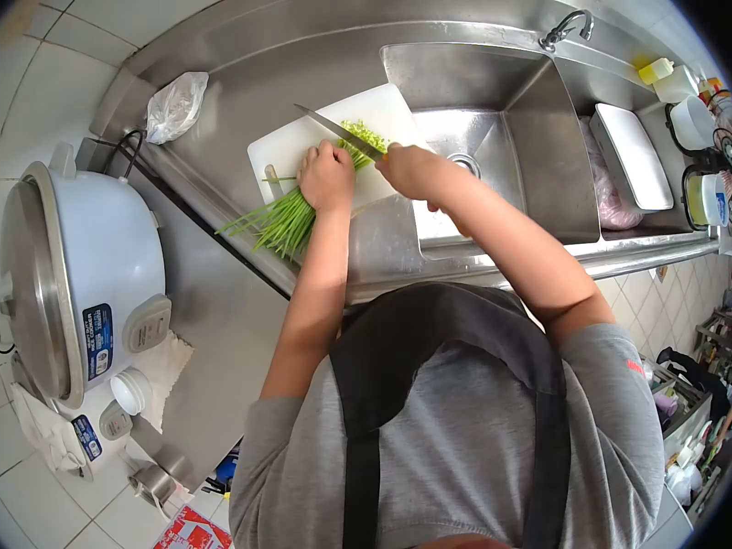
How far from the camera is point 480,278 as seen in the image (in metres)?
0.442

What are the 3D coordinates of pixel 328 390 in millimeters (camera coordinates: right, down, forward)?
(-31, 102, 232)

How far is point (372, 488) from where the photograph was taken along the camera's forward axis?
0.159 meters

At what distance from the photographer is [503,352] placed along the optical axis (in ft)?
0.636

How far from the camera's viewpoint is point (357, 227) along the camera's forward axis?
512mm

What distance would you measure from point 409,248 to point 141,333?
475 millimetres

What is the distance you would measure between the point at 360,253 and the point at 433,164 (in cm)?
28.9

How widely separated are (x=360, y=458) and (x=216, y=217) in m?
0.437

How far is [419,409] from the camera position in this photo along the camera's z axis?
19.9 cm

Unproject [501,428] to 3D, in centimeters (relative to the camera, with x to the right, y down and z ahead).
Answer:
(9.8, 10.7, 16.0)

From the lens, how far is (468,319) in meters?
0.218

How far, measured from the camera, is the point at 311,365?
30.4 cm

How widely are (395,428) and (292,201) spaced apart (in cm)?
37.4

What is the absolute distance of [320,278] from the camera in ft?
1.224

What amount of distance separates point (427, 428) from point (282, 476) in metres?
0.123

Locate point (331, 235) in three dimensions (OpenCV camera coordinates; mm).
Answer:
(-48, -54, 392)

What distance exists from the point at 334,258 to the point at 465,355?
225mm

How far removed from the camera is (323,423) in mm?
206
